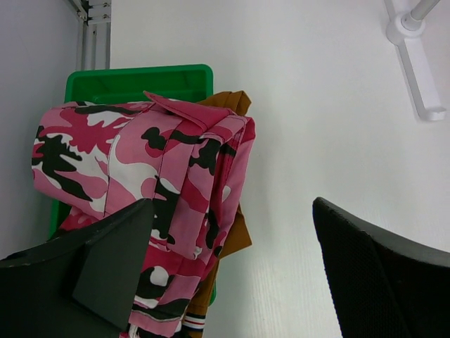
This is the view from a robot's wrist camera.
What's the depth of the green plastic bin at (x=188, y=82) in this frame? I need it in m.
0.481 m
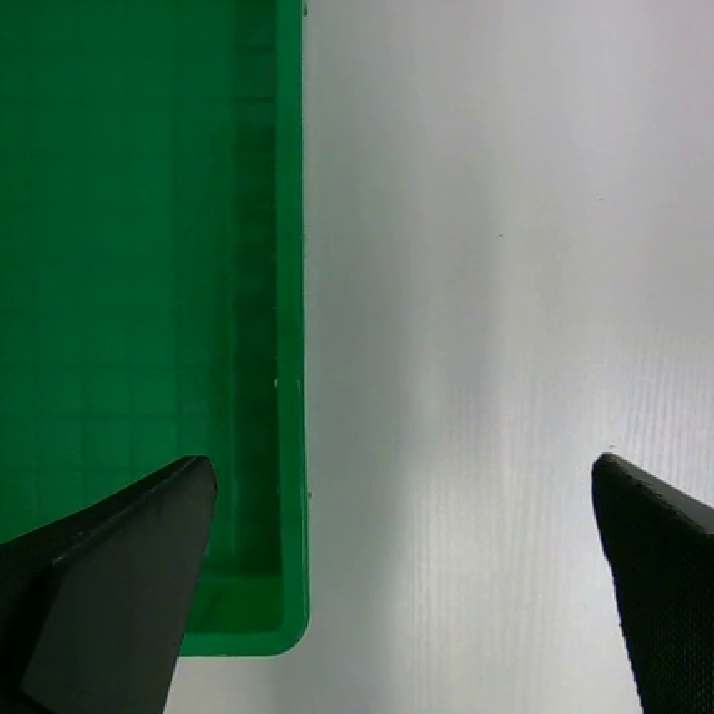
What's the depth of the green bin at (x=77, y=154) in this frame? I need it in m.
0.337 m
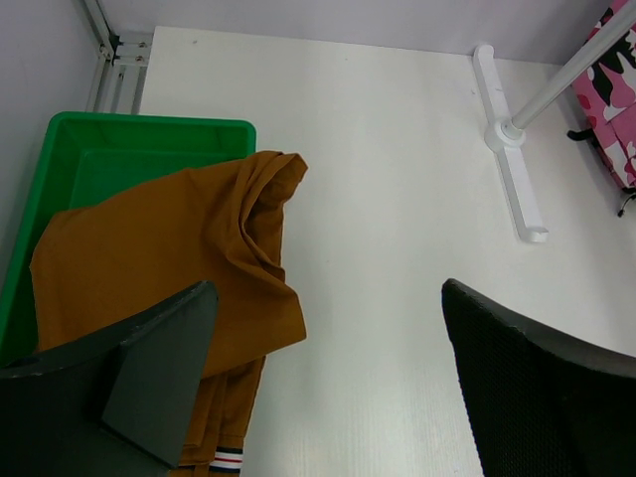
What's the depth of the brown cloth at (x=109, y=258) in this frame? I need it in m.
0.367 m
